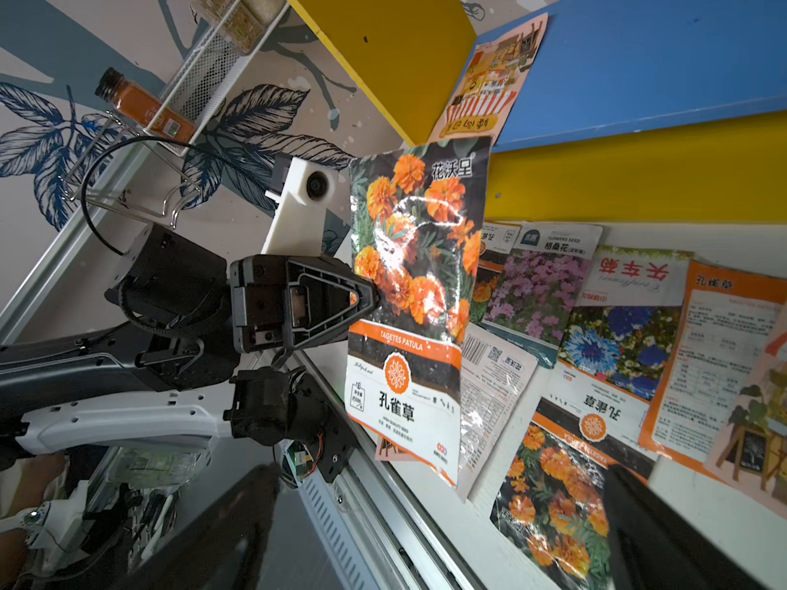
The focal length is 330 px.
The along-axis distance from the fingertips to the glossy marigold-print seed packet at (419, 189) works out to 13.4 centimeters.
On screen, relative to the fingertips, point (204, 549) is lower.
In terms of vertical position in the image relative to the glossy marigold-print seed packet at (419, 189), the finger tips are further down.
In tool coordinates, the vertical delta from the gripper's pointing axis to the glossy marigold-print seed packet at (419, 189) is 5.1 centimeters up.
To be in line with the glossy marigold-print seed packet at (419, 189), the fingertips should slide 1.1 centimeters to the left.
